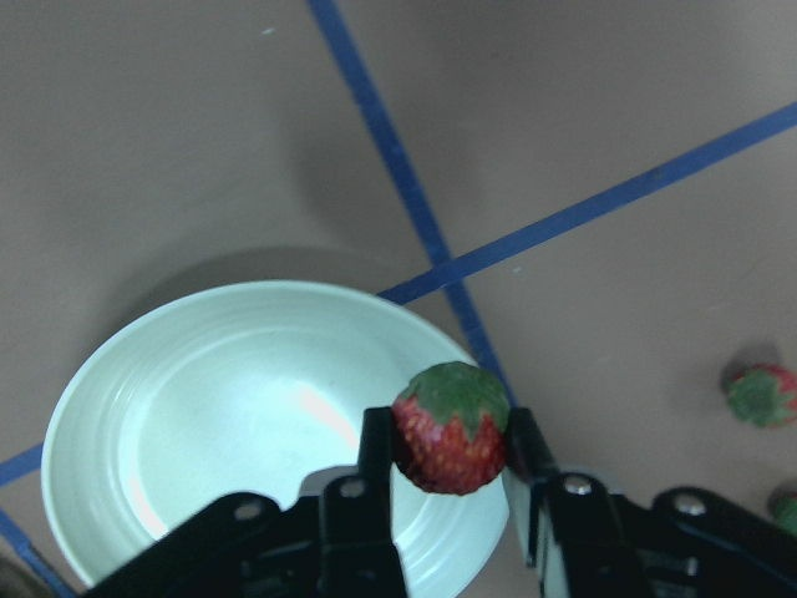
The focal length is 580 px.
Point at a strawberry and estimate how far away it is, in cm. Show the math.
Location: (452, 410)
Edges: (450, 363), (450, 492)
Apparent size = 492 - 363 = 129 px
Actual size ≈ 3.2 cm
Distance = focal length · actual size / apparent size = 580 · 3.2 / 129 = 14.4 cm
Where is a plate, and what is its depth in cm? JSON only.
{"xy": [239, 386], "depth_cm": 24.9}
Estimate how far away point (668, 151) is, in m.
0.25
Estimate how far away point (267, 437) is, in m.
0.26
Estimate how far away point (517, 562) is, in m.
0.31
